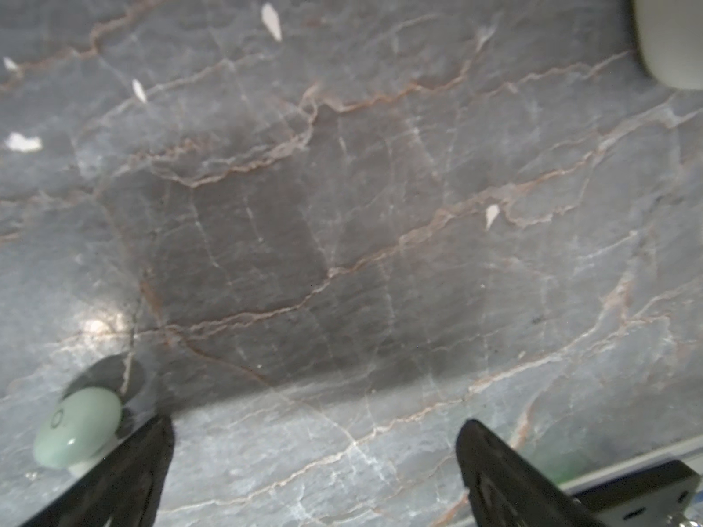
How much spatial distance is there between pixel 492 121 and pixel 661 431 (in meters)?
0.199

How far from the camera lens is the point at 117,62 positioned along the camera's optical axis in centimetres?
5.7

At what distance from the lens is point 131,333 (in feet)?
0.249

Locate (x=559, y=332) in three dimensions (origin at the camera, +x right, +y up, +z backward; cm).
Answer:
(8.2, -2.6, -12.9)

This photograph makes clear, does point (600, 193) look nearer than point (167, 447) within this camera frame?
No

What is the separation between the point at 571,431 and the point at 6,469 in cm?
22.6

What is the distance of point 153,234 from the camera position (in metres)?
0.070

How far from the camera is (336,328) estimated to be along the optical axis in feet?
0.315

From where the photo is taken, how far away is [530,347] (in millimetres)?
127

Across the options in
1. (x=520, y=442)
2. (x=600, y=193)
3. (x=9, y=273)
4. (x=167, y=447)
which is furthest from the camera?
(x=520, y=442)

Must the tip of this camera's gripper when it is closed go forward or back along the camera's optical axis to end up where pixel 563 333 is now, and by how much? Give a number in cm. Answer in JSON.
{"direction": "forward", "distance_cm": 3.6}

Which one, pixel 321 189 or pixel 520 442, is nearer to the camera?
pixel 321 189

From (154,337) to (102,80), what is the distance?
6.0 cm

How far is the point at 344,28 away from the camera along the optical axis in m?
0.069

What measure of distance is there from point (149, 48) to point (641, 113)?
5.46 inches

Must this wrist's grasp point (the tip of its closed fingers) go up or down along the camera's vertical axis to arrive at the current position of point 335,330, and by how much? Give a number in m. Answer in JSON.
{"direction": "up", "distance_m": 0.030}

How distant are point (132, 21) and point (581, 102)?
0.118 m

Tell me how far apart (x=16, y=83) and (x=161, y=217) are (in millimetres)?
35

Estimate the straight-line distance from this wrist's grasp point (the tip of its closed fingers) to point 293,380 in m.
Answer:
0.016

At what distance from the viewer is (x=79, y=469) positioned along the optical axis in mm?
82

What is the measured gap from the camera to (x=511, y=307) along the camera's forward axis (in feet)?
0.381

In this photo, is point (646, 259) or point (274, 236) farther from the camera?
point (646, 259)

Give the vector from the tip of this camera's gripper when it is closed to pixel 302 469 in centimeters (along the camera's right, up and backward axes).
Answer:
(-0.7, -2.4, -2.0)

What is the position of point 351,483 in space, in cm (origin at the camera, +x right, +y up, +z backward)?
(-0.1, -8.7, -12.4)

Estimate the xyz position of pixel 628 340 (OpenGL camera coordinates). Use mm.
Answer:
(118, -31, -144)

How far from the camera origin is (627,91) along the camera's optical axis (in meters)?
0.099

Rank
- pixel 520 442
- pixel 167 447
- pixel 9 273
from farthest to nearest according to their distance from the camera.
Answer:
1. pixel 520 442
2. pixel 167 447
3. pixel 9 273
